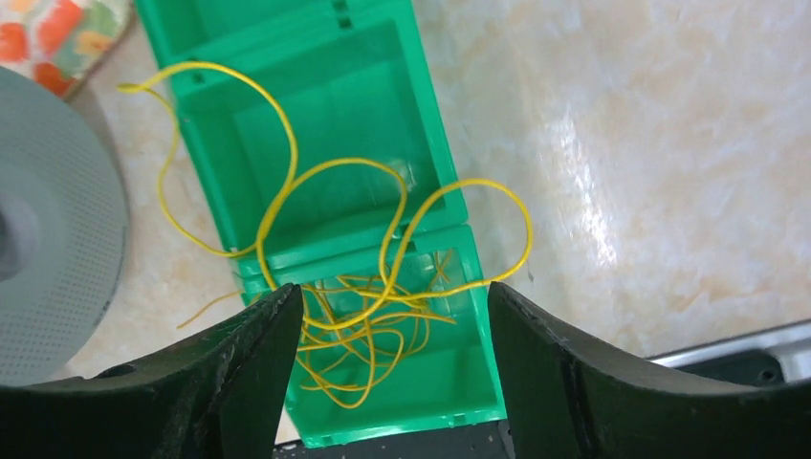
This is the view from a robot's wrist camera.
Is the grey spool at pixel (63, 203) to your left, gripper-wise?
Yes
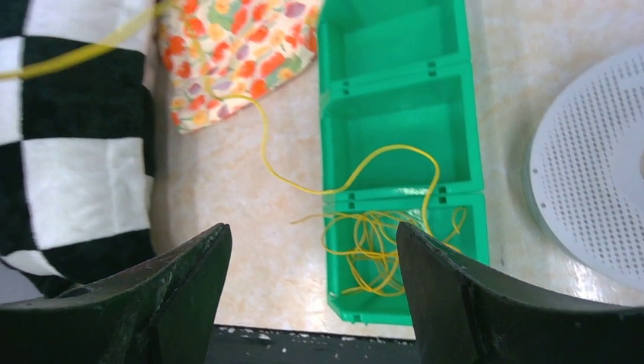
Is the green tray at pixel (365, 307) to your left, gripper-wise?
No
